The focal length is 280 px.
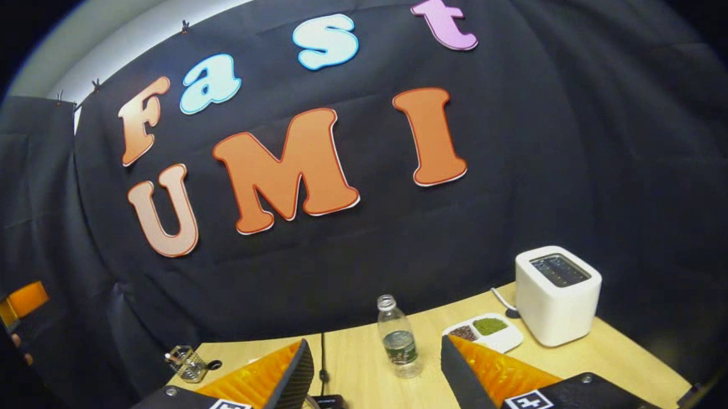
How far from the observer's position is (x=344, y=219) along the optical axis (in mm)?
689

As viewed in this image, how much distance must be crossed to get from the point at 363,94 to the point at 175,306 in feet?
3.06

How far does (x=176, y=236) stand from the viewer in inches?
25.61

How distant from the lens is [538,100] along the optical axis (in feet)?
2.17

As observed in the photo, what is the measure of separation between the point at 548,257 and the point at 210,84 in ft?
3.29

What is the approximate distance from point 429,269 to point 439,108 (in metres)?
0.50

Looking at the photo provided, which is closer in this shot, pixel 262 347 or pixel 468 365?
pixel 468 365

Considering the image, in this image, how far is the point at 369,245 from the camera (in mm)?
701

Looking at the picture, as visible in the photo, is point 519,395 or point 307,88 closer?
point 519,395

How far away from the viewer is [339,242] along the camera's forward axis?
69.4 centimetres

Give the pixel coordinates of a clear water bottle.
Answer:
[400,337]

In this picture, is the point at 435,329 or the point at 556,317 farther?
the point at 435,329

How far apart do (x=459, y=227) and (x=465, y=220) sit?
27 millimetres

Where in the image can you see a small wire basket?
[190,364]

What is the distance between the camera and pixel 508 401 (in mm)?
61

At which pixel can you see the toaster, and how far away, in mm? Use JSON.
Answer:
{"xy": [557, 295], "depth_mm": 337}

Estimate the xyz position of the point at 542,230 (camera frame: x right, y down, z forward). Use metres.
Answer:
(0.552, 0.082, 0.696)

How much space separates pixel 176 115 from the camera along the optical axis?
2.067 feet

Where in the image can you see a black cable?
(323, 353)

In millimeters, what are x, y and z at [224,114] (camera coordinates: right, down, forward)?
(-388, -290, 639)

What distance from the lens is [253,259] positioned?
0.68m
